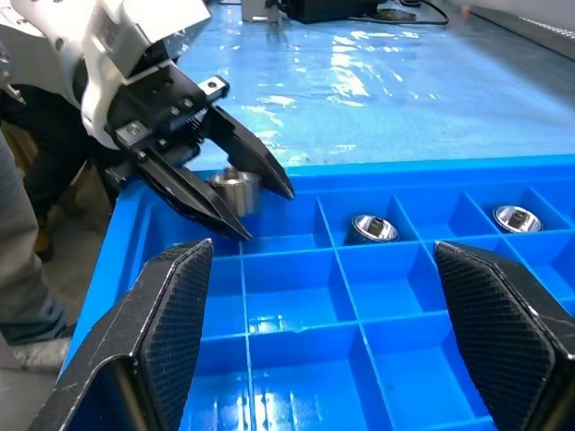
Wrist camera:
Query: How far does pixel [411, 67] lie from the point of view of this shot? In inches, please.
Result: 23.1 inches.
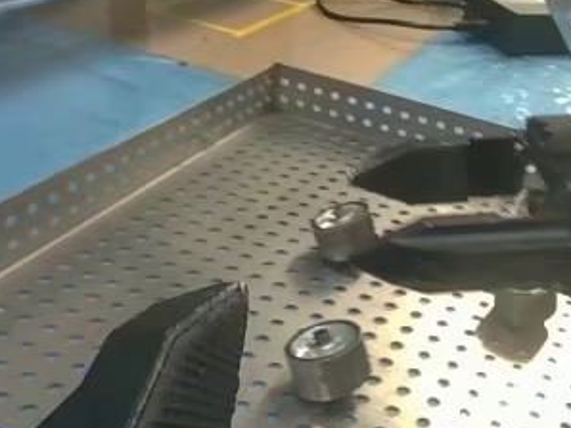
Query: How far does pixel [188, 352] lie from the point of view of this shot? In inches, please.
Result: 3.4 inches.
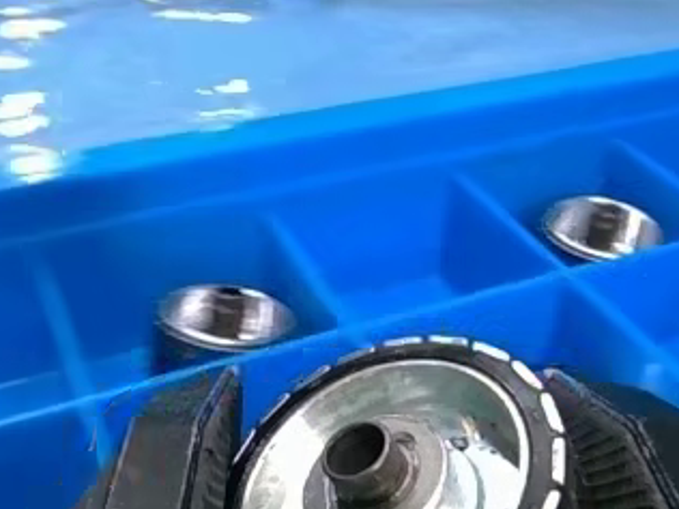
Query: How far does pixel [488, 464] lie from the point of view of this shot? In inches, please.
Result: 3.1 inches.
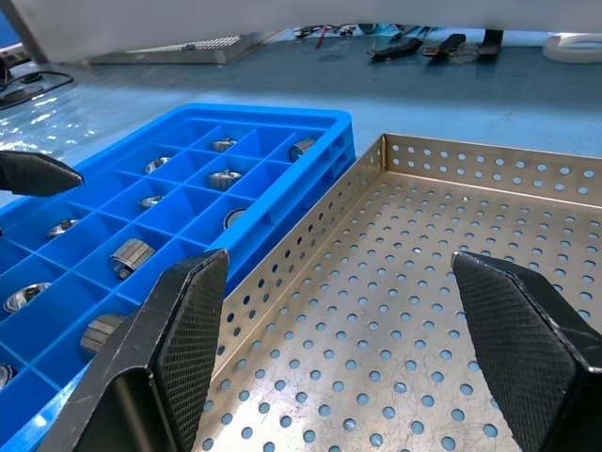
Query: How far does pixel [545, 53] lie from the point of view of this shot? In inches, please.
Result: 19.7 inches.
